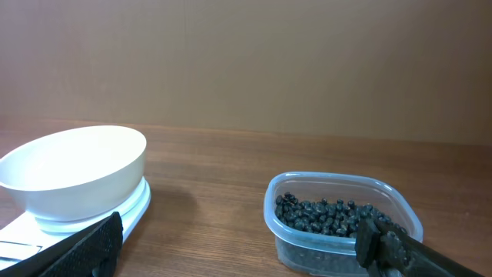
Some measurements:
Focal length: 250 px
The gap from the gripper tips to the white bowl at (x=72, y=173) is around 37.9 cm.
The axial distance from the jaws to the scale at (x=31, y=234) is 14.9 cm.
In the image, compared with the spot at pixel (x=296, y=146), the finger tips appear lower.
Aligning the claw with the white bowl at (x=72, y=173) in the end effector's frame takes 25.9 cm to the left and 13.2 cm down.
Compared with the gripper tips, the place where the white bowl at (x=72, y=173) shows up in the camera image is higher.
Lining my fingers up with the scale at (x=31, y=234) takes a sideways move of 25.6 cm to the left.
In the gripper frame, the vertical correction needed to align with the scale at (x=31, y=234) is 15.8 cm down.
